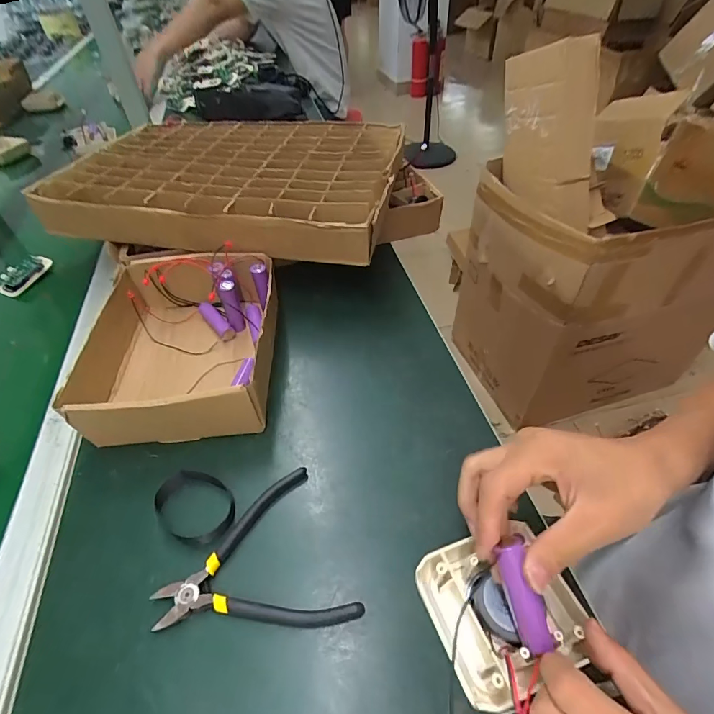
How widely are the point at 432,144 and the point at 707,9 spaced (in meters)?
1.221

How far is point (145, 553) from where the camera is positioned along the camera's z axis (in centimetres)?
32.4

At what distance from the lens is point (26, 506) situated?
0.356 m

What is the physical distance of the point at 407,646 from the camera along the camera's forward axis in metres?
0.280

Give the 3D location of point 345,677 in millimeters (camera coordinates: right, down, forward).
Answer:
(-8, 215, 269)

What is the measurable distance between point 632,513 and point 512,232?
0.792 metres

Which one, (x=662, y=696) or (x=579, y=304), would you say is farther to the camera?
(x=579, y=304)

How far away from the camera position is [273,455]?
1.266 ft

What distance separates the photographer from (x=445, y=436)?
0.395 m

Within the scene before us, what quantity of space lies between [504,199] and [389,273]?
487mm

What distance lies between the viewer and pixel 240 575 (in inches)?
12.14

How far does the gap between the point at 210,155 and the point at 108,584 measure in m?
0.551

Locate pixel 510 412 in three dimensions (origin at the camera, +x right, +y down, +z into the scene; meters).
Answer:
(0.471, 0.171, 1.259)

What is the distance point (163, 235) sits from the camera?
1.676ft

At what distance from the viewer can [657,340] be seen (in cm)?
108.0

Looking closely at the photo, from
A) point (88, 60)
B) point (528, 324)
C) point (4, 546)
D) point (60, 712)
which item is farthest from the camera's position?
point (88, 60)

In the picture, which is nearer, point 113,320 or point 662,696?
point 662,696

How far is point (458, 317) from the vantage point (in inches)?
55.13

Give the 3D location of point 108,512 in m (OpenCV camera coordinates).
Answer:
(-0.215, 0.135, 0.347)

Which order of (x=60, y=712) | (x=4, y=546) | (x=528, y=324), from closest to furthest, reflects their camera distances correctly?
(x=60, y=712) → (x=4, y=546) → (x=528, y=324)

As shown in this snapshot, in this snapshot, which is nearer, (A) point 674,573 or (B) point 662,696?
(B) point 662,696

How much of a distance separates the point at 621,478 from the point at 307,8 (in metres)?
1.695

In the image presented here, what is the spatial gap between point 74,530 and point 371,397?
290 mm
